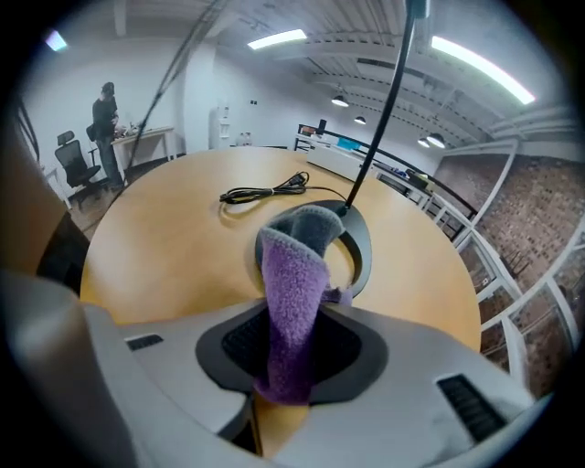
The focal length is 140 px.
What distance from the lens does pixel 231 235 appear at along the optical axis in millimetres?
159

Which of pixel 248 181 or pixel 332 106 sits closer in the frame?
pixel 248 181

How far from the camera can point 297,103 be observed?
3630mm

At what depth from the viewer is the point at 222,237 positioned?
6.05 inches

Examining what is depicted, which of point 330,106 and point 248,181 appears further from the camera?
point 330,106

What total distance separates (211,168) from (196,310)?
34.0 centimetres

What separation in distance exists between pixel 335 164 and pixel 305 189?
0.267m

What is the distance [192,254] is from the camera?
0.415 ft

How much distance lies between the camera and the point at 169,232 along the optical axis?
13.9cm

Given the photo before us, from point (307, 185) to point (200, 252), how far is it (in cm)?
27.5

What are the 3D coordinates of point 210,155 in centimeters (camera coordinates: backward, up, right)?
(-39.2, 25.2, -27.9)

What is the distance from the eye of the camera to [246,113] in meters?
2.860

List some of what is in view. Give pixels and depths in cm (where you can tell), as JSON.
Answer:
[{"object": "purple cloth", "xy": [293, 283]}, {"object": "thin stem", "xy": [388, 100]}, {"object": "table", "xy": [164, 228], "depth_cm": 14.1}]

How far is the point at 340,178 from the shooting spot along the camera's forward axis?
0.438 metres

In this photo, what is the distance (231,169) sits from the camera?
321mm

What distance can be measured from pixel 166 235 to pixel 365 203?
0.394 meters

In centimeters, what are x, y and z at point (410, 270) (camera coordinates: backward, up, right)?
(-17.0, -6.2, 18.3)

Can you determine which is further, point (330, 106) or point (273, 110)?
point (330, 106)
